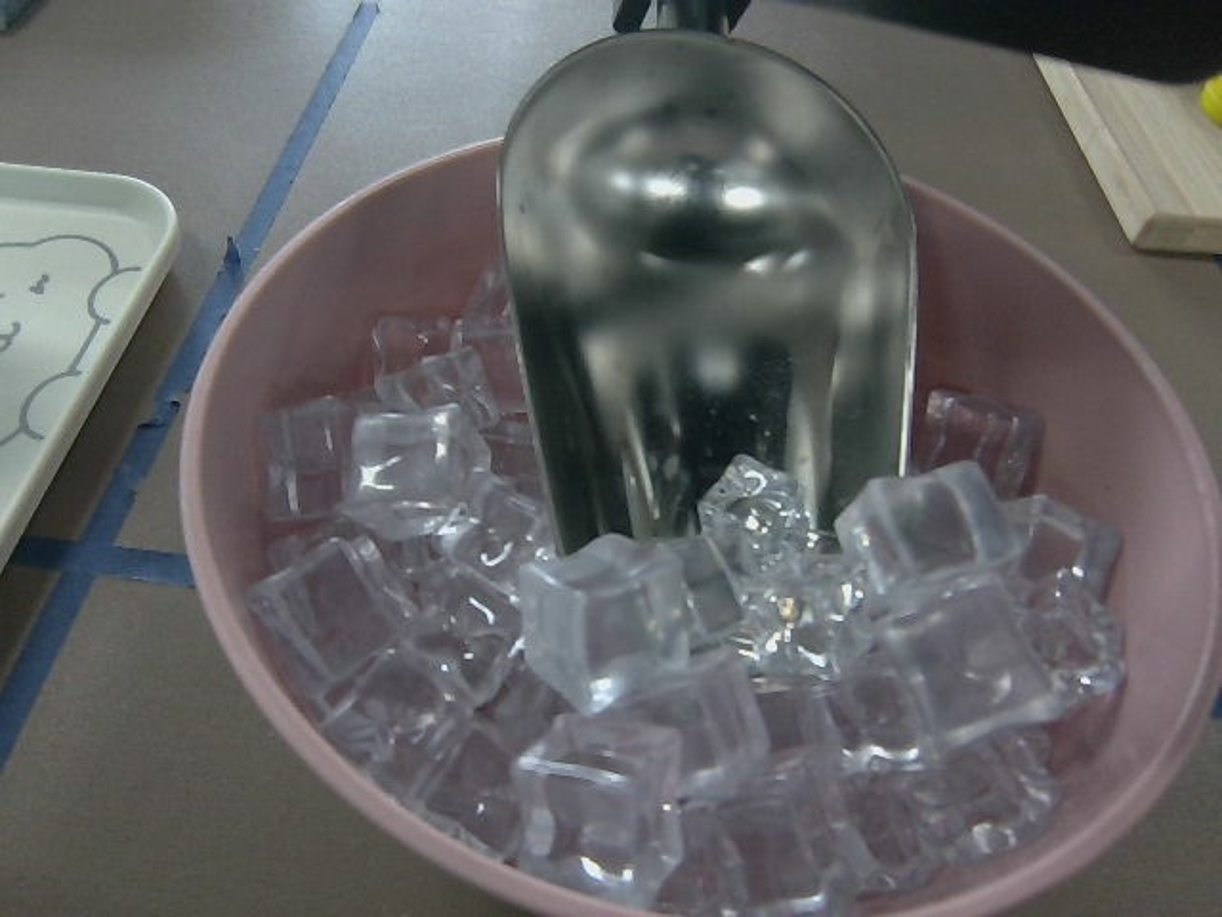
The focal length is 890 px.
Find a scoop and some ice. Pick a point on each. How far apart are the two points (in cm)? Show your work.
Scoop: at (642, 297), depth ≈ 20.3 cm
Ice: at (604, 606), depth ≈ 16.8 cm
Gap across the image ≈ 6.6 cm
Depth gap = 20.3 - 16.8 = 3.5 cm
Straight-line distance = √(gap across the image² + depth gap²) = √(6.6² + 3.5²) = 7.5 cm
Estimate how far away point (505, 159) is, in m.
0.203
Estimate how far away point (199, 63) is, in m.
0.404
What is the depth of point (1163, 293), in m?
0.362
